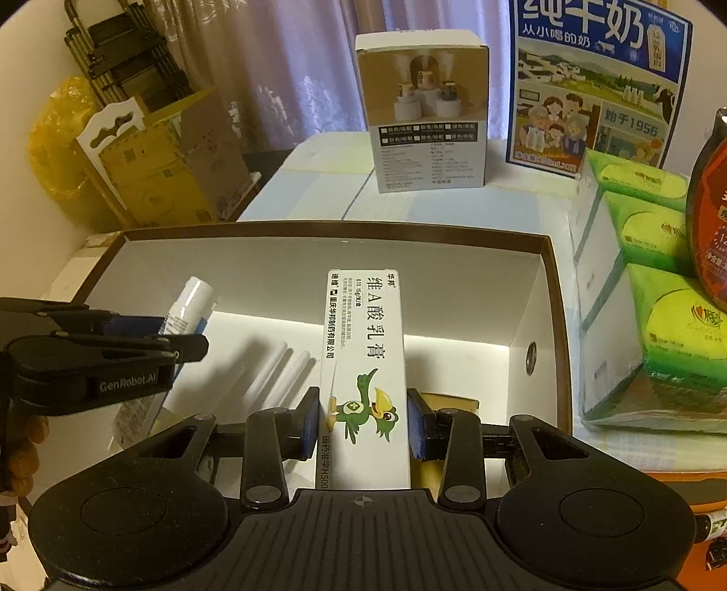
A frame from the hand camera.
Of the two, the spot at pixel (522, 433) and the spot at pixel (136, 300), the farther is the spot at pixel (136, 300).
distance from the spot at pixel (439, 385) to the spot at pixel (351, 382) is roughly 13 cm
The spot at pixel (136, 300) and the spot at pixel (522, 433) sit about 33 cm from each other.
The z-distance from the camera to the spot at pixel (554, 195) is 36 cm.
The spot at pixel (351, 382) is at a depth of 13 cm.
